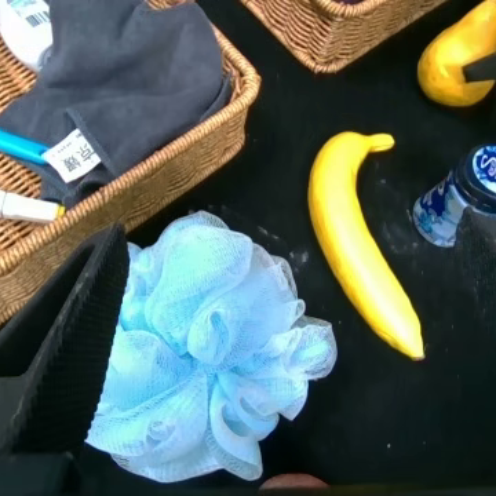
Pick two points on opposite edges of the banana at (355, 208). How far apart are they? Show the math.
True size ~ 15.5 cm
Edges: (345, 132), (373, 330)
Apparent size = sqrt((373 - 345)**2 + (330 - 132)**2) = 200 px
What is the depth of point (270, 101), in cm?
38.6
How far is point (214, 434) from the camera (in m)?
0.198
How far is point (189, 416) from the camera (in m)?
0.197
